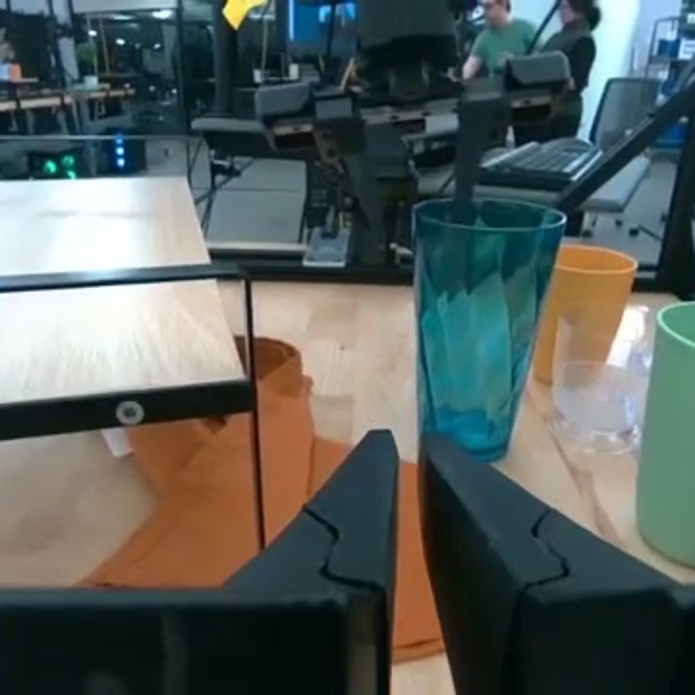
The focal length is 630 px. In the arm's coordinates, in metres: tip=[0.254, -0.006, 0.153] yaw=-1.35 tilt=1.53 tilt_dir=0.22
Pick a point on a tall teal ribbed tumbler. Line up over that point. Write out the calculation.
Tall teal ribbed tumbler: pixel (479, 319)
Where the gripper would land: below the picture
Offset right in the picture: about 0.062 m
Offset up in the picture: about 0.237 m
Picture right, in the arm's axes = (cos(yaw), sin(yaw)) = (cos(-1.35), sin(-1.35)) = (0.219, -0.976)
Picture up, in the arm's axes = (-sin(yaw), cos(yaw)) = (0.976, 0.219)
Move = offset right * picture right + offset up * picture up = 0.062 * (0.219, -0.976) + 0.237 * (0.976, 0.219) = (0.245, -0.009) m
New position = tip + move = (0.254, -0.006) + (0.245, -0.009) = (0.499, -0.015) m
Distance to move = sqrt(0.245^2 + (-0.009)^2) = 0.245 m
Already lined up (within 0.02 m)? 0.245 >= 0.02, so no
